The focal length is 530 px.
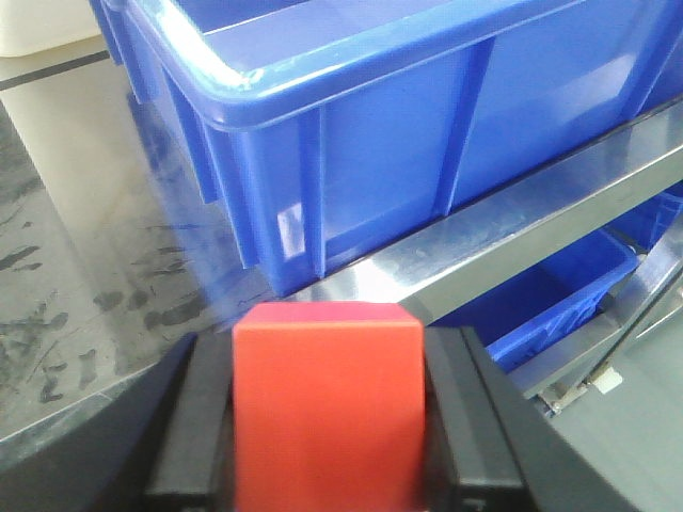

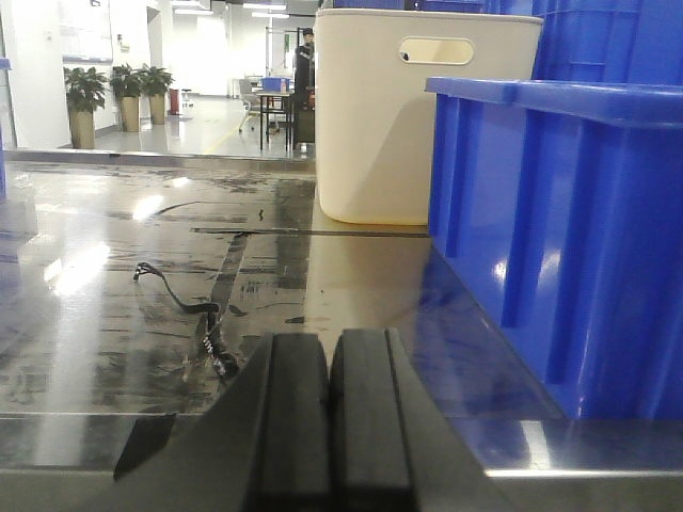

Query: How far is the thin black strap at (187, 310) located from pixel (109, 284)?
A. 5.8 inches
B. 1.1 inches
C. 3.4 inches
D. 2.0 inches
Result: C
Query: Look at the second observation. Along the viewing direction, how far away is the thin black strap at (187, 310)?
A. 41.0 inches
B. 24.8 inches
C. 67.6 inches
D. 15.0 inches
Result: D
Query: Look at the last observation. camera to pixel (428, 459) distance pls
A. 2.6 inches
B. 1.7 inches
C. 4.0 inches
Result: A
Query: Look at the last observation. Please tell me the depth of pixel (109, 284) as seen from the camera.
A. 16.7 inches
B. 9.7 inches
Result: A
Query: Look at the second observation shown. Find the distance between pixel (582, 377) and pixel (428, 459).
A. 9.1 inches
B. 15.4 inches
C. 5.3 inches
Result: A
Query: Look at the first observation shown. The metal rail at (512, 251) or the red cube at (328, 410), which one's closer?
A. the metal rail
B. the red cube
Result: B
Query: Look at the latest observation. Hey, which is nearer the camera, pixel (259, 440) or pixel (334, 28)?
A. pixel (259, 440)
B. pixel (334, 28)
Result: A
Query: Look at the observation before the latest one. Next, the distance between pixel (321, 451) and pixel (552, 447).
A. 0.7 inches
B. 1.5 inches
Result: B
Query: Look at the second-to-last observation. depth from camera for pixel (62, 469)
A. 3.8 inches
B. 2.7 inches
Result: B
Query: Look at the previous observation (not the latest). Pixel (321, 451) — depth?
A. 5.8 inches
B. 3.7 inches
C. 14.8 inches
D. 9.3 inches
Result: B
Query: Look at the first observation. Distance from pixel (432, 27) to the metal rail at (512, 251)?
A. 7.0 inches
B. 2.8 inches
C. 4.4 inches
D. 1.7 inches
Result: A
